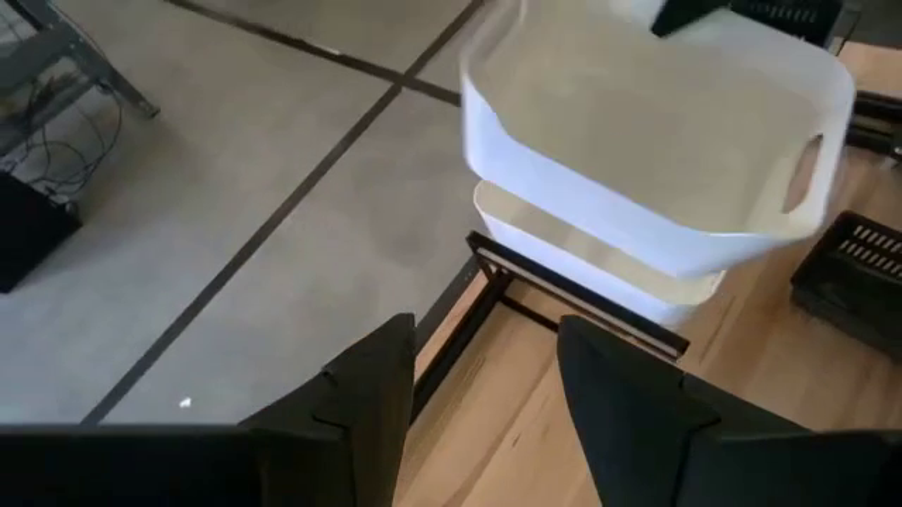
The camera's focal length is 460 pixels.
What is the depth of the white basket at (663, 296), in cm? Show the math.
Actual span ≈ 17.4 cm
Opposite edges: (483, 217), (700, 303)
Span in pixels = √((700 − 483)² + (303 − 217)²) = 233 px
Distance from the camera = focal length × actual span ÷ span in pixels = 460 × 17.4 ÷ 233 = 34.4 cm
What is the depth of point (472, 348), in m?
0.556
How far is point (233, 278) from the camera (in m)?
1.898
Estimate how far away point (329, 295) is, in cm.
174.1
